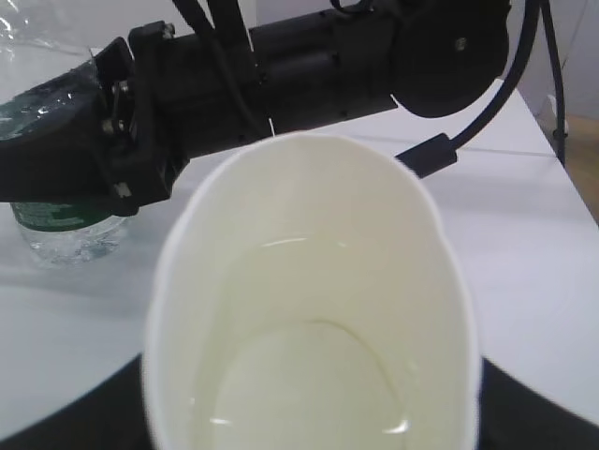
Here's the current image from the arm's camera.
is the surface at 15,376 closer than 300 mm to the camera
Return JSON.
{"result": true}

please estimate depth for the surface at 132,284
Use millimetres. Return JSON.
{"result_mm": 254}

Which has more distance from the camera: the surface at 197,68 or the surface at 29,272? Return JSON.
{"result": "surface at 29,272"}

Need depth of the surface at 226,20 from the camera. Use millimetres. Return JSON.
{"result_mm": 183}

